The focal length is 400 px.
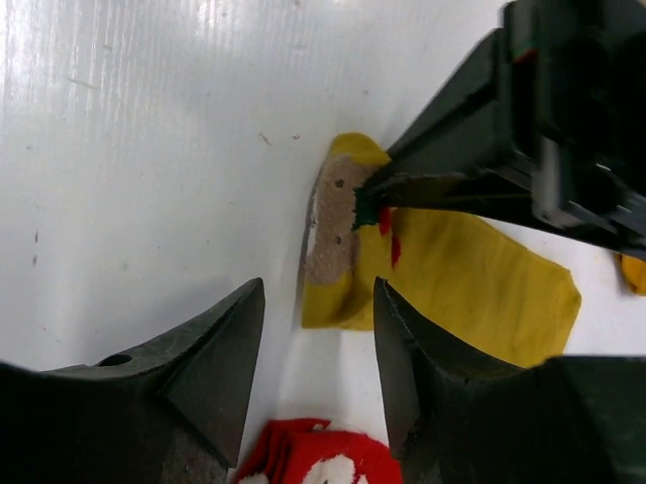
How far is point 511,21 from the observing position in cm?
11.9

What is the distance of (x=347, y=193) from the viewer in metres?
0.166

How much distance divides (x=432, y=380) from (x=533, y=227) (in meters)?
0.114

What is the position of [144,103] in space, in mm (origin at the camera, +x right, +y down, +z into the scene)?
(-67, -49, 142)

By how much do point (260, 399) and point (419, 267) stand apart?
10.0 cm

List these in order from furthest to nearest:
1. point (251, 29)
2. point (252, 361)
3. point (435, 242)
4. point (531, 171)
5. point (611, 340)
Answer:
point (611, 340) → point (435, 242) → point (251, 29) → point (252, 361) → point (531, 171)

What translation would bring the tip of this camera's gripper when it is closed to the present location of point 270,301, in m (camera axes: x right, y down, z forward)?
(-0.022, 0.009, 0.028)

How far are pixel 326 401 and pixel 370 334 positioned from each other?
1.62 inches

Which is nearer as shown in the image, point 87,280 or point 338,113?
point 87,280

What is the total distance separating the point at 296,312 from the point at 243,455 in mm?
70

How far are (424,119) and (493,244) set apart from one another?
0.114 m

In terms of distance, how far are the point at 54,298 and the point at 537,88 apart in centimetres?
16.3

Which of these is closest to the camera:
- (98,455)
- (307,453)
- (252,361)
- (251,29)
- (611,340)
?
(98,455)

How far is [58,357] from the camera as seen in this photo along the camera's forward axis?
139 millimetres

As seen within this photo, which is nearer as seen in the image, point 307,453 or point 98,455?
point 98,455

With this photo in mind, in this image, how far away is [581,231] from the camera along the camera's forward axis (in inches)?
5.56

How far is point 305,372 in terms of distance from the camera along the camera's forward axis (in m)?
0.193

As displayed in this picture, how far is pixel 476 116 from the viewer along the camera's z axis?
0.389 feet

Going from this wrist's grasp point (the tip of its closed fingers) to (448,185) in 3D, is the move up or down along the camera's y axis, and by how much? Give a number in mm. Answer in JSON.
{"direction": "up", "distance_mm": 39}

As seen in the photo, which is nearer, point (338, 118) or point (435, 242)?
point (338, 118)

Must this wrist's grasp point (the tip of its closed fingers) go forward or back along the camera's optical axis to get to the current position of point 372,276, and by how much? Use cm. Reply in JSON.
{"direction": "forward", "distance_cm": 1.9}

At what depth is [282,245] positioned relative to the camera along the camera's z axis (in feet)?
0.581

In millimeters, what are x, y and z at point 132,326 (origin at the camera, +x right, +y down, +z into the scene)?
(-75, 33, 150)

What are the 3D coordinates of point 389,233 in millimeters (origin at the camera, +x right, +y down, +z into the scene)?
(27, -3, 184)

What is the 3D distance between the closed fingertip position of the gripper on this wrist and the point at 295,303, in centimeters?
3.8

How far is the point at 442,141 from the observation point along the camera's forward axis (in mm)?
132

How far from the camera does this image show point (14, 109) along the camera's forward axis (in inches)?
4.86
